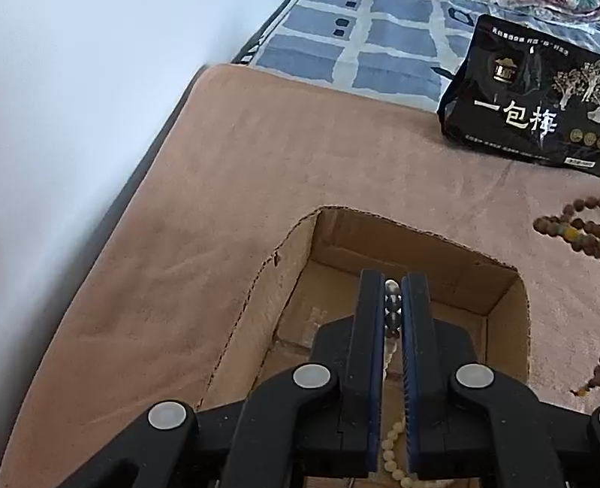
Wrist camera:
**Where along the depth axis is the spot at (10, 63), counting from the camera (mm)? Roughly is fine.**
222

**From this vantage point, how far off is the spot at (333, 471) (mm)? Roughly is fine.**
74

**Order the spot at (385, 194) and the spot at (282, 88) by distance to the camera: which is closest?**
spot at (385, 194)

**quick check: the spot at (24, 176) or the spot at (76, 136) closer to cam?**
spot at (24, 176)

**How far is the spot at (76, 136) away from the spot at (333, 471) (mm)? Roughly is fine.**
324

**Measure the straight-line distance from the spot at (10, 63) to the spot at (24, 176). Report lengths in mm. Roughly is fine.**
76

